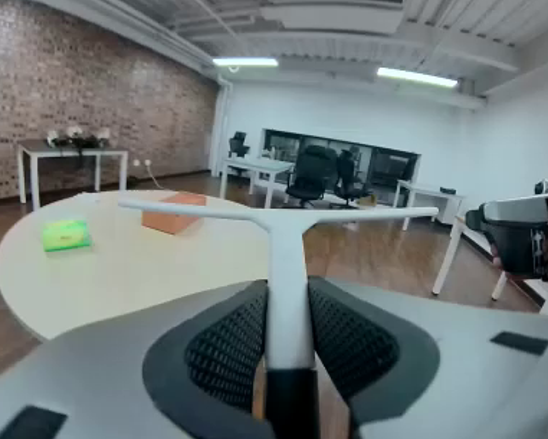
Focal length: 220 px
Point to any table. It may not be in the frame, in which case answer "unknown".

(134, 271)

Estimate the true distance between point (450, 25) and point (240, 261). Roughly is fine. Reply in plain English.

Best guess: 12 ft.

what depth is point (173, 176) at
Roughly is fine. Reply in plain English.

It's 14 ft away.

